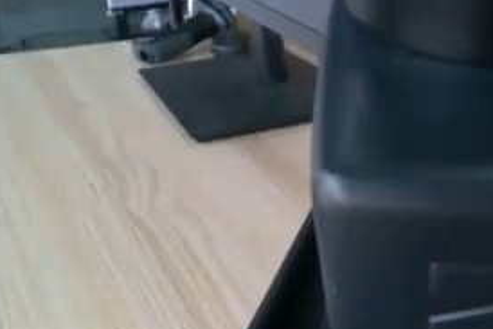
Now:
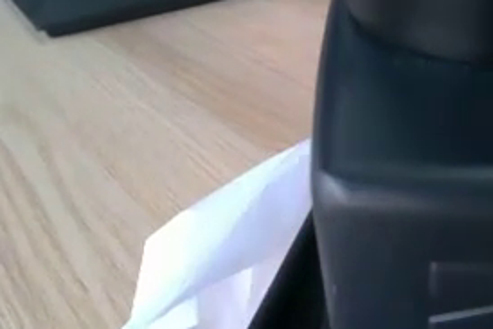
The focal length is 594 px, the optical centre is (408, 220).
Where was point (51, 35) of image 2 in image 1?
[197, 139]
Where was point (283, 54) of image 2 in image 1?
hidden
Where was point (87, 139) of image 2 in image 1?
[236, 233]
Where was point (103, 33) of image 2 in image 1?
[235, 141]
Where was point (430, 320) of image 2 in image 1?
on the gripper
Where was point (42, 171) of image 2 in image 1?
[209, 256]
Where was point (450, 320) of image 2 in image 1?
on the gripper
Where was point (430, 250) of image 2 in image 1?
on the gripper
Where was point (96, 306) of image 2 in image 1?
out of view
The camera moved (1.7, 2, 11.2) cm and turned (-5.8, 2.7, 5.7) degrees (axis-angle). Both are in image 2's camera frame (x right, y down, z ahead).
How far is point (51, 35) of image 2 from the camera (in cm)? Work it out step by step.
In image 1: (197, 139)
Lens distortion: small
Without the rotation = (197, 139) rotated by (5.8, -2.7, -5.7) degrees = (151, 98)
Shift in x = 151 - 51 = 100 px
Pixels from centre = 151 - 408 = -257 px
Depth = (focal length * move right - pixels from centre * move ahead) / shift = (594 * 1.7 - (-257) * 11.2) / 100 = (1009.8 - (-2878.4)) / 100 = 3888.2 / 100 = 38.9 cm
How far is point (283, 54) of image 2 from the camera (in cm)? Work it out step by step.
In image 1: hidden, so can't triangulate
Depth ≈ 35.7 cm
